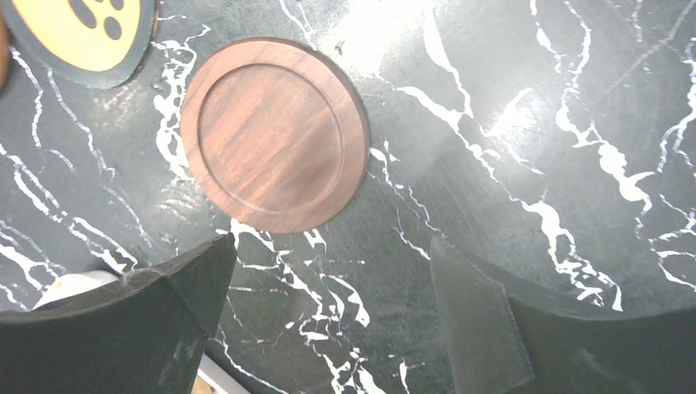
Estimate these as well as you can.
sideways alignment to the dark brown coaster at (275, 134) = left by 2.5cm
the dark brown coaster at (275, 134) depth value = 16.1cm
